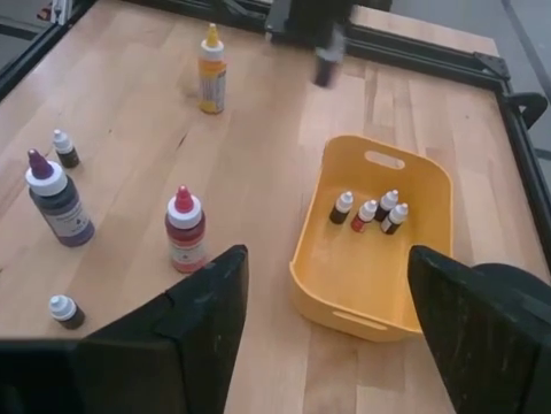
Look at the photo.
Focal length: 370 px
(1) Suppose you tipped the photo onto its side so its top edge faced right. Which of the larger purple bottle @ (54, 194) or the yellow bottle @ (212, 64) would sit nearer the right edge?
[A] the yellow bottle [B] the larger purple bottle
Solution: A
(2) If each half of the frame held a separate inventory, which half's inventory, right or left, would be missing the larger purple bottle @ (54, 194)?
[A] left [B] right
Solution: B
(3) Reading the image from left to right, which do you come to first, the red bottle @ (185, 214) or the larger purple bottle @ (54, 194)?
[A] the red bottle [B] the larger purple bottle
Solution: B
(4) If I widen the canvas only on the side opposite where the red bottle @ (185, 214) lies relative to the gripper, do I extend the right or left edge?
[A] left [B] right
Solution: B
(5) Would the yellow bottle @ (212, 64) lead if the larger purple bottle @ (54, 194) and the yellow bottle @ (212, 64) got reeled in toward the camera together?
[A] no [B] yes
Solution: A
